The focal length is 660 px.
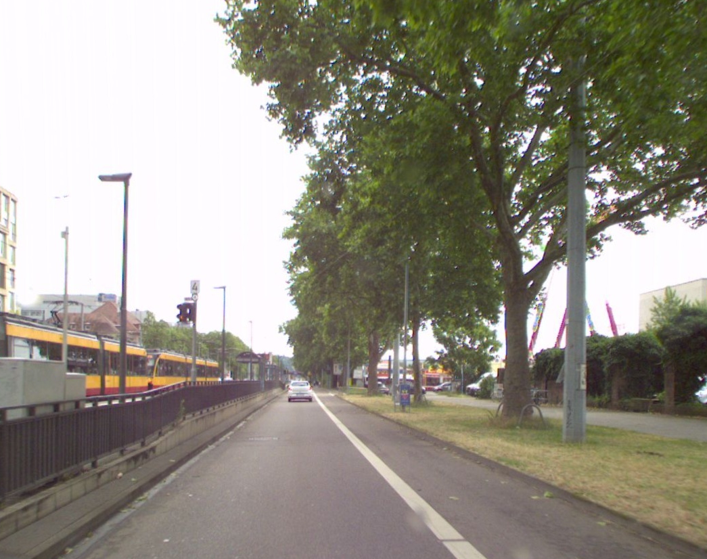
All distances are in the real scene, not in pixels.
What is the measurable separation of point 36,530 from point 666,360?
27.8m

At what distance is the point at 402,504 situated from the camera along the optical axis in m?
7.79

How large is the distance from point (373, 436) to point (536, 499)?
31.9ft

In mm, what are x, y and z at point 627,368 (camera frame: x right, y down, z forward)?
(12781, 4354, 32338)

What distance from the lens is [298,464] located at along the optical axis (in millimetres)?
11672

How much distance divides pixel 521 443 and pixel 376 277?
58.5 feet

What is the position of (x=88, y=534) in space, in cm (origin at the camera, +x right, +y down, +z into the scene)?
(-270, 252, 611)

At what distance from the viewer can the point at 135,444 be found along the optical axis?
10.8m

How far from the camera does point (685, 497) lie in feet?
26.1

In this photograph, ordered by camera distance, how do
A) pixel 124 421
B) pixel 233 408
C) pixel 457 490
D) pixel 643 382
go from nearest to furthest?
pixel 457 490
pixel 124 421
pixel 233 408
pixel 643 382

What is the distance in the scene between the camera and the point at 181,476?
33.0 feet

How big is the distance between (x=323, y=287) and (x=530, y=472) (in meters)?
26.5

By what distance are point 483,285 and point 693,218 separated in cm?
1155

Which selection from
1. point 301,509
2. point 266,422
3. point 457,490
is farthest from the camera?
point 266,422

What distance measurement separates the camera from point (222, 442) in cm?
1624

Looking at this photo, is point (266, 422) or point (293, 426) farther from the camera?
point (266, 422)

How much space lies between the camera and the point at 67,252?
781 cm

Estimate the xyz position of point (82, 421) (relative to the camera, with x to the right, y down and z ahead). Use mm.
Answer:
(-3509, 1781, 7953)

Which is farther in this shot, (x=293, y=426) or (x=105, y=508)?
(x=293, y=426)

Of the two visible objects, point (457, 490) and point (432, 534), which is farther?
point (457, 490)

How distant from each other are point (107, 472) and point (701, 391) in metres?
26.1

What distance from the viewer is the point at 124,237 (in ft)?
35.9

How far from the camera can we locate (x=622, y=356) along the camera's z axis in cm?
3235
